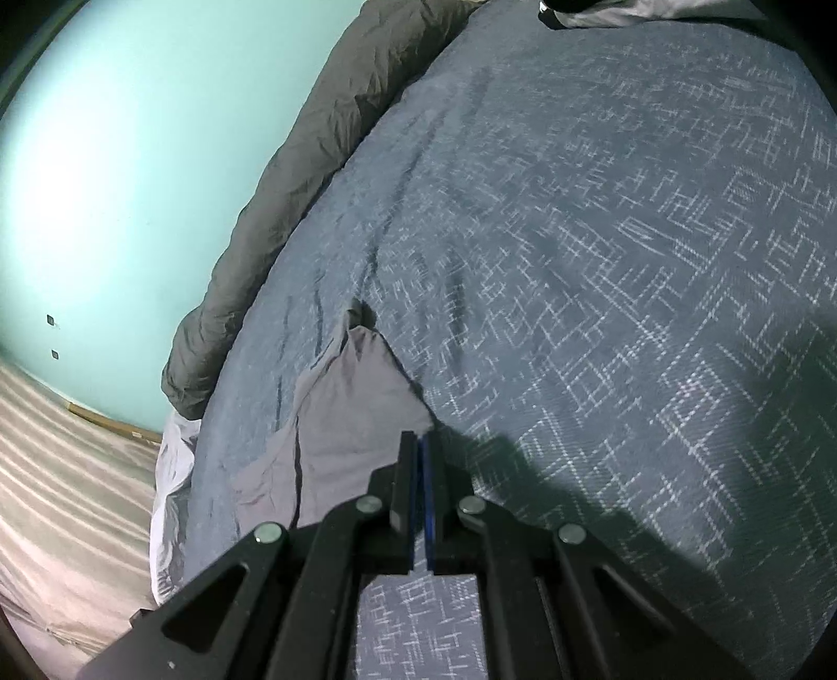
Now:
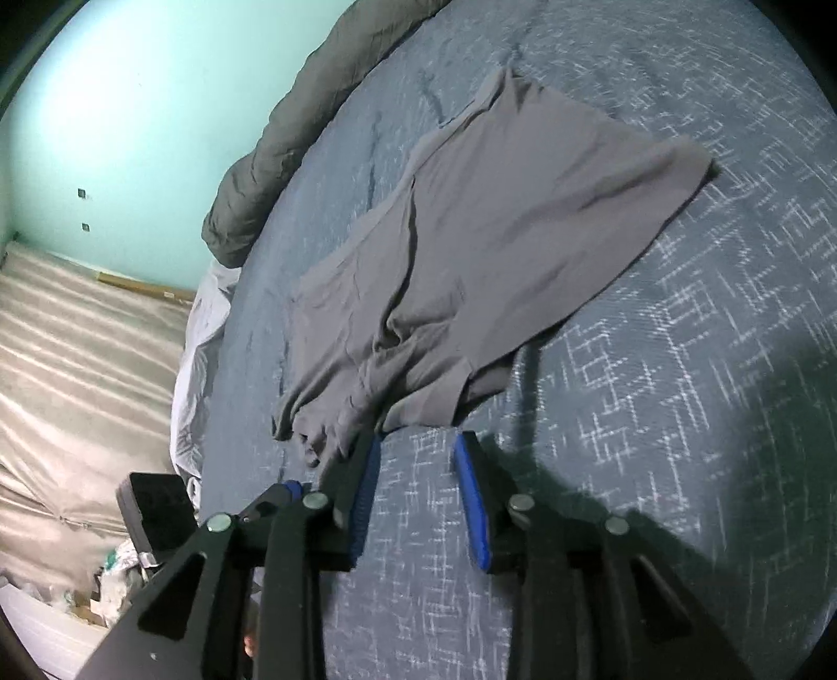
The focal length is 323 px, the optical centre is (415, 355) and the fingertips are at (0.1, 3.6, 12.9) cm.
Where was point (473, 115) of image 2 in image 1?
[330, 361]
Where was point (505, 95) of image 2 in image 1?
[349, 344]
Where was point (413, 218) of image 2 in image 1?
[298, 459]
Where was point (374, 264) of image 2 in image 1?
[279, 486]
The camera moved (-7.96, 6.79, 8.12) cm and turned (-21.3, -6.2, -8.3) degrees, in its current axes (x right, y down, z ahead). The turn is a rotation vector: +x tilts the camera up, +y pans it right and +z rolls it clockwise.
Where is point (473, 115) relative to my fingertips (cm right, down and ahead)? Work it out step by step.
Match in image 1: (330, 361)
Lens distortion: too large to triangulate
Depth by eye ≈ 17.7 cm
Right of the camera ≈ 4.1 cm
Down from the camera ≈ -16.9 cm
Offset = (right, down, depth) − fingertips = (4.1, -16.9, 17.7) − (0.1, 3.6, 12.9) = (4.0, -20.5, 4.8) cm
Between the fingers? no
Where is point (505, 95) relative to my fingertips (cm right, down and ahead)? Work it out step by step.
Match in image 1: (349, 344)
Lens distortion: too large to triangulate
Depth by eye ≈ 15.8 cm
Right of the camera ≈ 6.1 cm
Down from the camera ≈ -17.6 cm
Offset = (right, down, depth) − fingertips = (6.1, -17.6, 15.8) − (0.1, 3.6, 12.9) = (6.0, -21.2, 2.9) cm
Between the fingers? no
